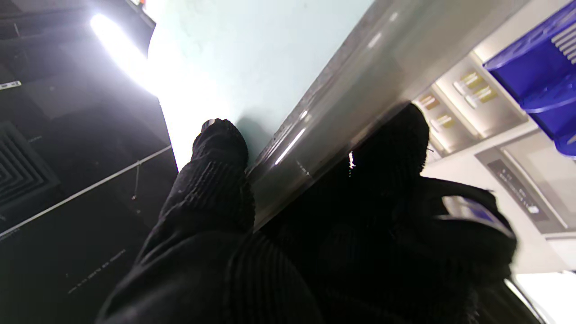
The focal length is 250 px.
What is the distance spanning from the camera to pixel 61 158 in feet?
7.096

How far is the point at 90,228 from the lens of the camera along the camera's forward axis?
2.069 m

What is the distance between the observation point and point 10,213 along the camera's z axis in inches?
74.93

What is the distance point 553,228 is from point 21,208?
3171 mm

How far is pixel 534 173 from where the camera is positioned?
675mm

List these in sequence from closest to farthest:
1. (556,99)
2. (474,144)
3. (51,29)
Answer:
(556,99)
(474,144)
(51,29)

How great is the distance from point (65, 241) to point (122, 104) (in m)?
1.304

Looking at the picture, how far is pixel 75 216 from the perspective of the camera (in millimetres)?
2065

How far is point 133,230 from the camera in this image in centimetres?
213.7

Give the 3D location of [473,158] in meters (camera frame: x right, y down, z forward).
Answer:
(0.574, -0.007, 0.746)

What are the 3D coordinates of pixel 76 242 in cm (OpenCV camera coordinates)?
(-173.4, 68.3, 202.0)

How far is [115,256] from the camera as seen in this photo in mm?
2057

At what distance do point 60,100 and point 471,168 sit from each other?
315.8cm

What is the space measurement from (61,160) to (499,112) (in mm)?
2971

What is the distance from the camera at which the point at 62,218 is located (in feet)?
6.683

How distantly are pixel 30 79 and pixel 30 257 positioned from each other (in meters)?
1.616

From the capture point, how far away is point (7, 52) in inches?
89.90

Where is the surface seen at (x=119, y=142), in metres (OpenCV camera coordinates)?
(-1.565, -0.171, 2.306)

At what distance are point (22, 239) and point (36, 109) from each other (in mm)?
1147

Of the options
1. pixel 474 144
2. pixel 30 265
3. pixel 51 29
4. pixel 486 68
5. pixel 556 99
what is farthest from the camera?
pixel 51 29

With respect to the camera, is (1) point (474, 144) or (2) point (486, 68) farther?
(1) point (474, 144)

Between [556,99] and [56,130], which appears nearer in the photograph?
[556,99]

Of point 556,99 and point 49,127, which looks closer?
point 556,99
